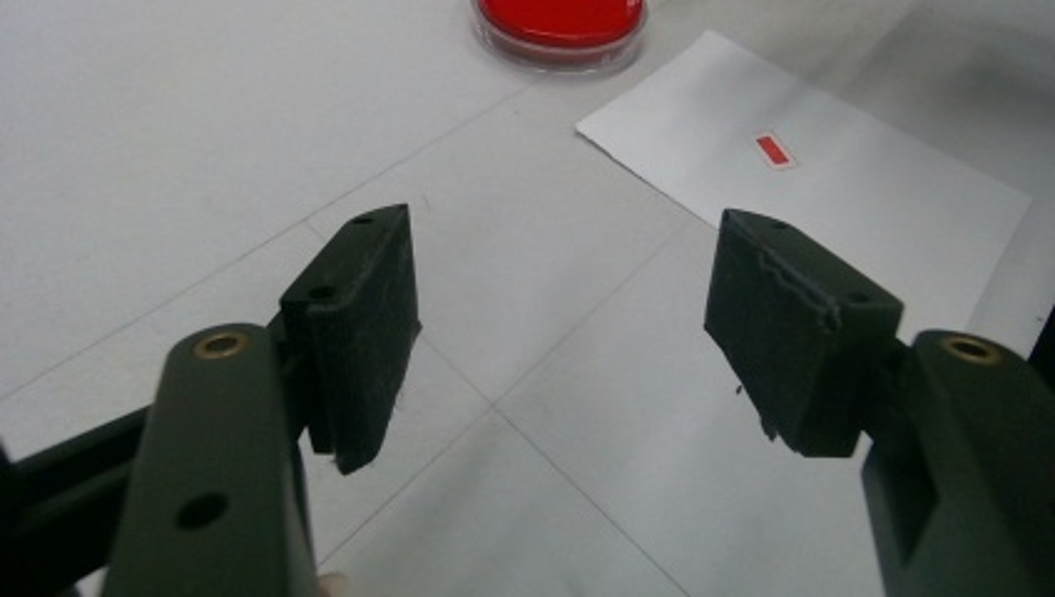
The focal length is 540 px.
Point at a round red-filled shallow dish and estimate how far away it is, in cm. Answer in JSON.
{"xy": [556, 33], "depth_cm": 22.4}
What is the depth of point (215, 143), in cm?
19.8
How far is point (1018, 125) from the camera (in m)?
0.237
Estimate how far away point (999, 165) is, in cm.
22.1
